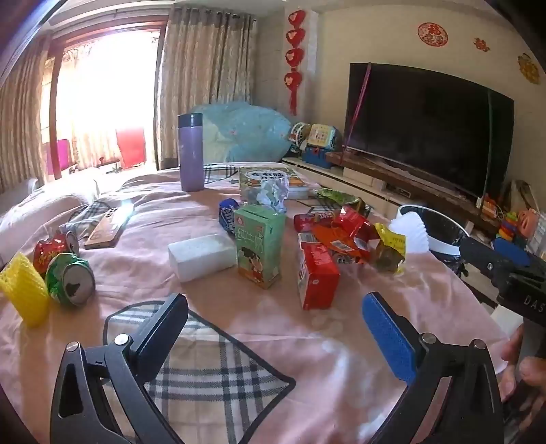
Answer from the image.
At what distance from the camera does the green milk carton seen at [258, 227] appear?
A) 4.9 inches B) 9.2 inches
B

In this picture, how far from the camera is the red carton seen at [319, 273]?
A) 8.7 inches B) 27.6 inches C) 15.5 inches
A

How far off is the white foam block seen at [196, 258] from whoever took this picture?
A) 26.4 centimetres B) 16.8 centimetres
A

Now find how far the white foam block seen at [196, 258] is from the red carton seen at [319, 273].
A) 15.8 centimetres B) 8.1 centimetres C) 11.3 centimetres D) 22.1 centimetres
A

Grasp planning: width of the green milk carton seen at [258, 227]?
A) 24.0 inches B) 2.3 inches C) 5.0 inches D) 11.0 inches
B

